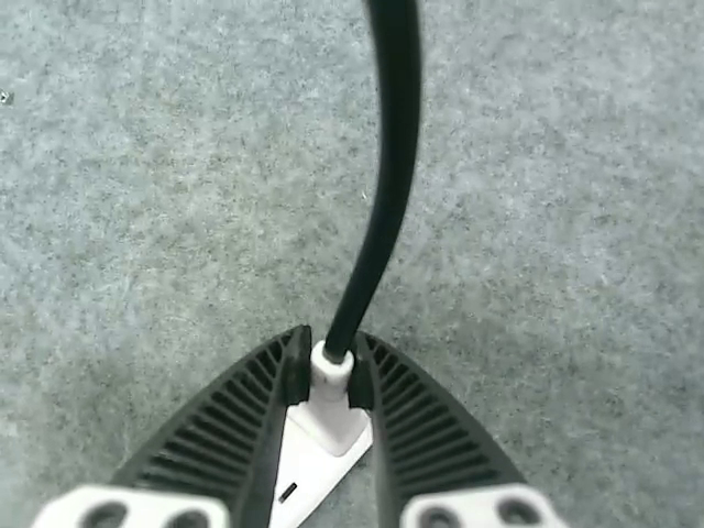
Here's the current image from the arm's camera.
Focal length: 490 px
<question>Is the white plug at x=327, y=422 or the spot at x=199, y=120 the nearer one? Answer in JSON.</question>
<answer>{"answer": "white plug at x=327, y=422"}</answer>
<question>What's the additional depth of the spot at x=116, y=151 compared with the spot at x=575, y=292? [mm] Answer in JSON.</question>
<answer>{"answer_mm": 41}</answer>
<question>How far from the camera would you say the spot at x=564, y=407 is? [mm] Answer in JSON.</question>
<answer>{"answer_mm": 160}</answer>
<question>the camera and the spot at x=647, y=48 less than 300 mm apart? Answer in JSON.</question>
<answer>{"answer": true}</answer>
<question>Compared with the spot at x=383, y=424, is the spot at x=316, y=211 farther from the camera? Answer in JSON.</question>
<answer>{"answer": true}</answer>
<question>Kindly provide the distance between the white plug at x=327, y=422 and the spot at x=316, y=211. [mm] Answer in JSON.</question>
<answer>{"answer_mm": 89}</answer>
